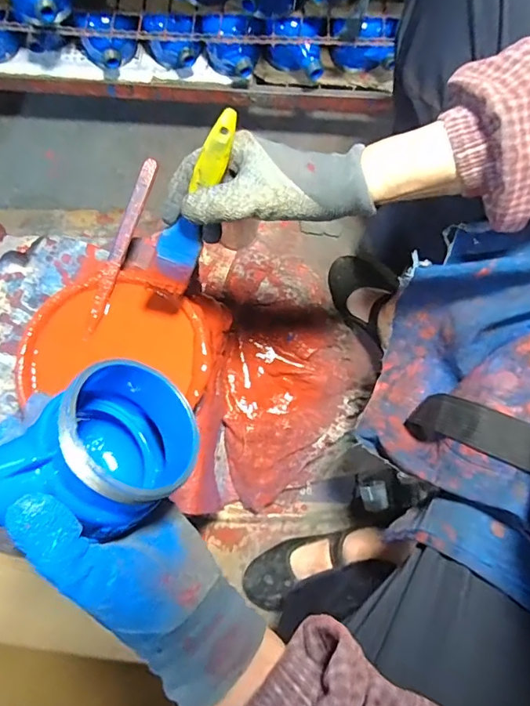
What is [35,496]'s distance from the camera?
224 mm

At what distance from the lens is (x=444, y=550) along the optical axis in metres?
0.351

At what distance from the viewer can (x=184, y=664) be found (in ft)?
0.843

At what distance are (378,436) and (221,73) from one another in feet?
1.878

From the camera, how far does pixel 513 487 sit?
1.094 feet

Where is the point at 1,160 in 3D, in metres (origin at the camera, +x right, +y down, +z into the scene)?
(-0.447, -0.327, 0.755)

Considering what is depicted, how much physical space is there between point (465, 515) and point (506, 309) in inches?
6.24

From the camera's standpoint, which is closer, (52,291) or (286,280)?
(52,291)

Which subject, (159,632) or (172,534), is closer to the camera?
(159,632)

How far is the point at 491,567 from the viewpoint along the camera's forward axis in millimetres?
340

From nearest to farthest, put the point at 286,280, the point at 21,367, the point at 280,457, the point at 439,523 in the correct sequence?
1. the point at 439,523
2. the point at 21,367
3. the point at 280,457
4. the point at 286,280

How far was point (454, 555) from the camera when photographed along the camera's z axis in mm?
346

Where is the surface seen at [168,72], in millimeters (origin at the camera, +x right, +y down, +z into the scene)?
(-145, -424, 675)

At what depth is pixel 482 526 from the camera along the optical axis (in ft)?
1.152

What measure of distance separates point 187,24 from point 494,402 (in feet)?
1.979

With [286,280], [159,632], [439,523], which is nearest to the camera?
[159,632]

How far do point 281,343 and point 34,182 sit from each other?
486 millimetres

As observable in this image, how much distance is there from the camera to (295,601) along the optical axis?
1.783 feet

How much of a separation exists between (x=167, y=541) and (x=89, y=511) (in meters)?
0.062

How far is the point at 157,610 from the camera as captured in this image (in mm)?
253

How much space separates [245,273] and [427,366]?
0.342 m

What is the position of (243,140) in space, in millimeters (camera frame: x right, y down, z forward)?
(-16, -155, 333)

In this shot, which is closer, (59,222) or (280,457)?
(280,457)
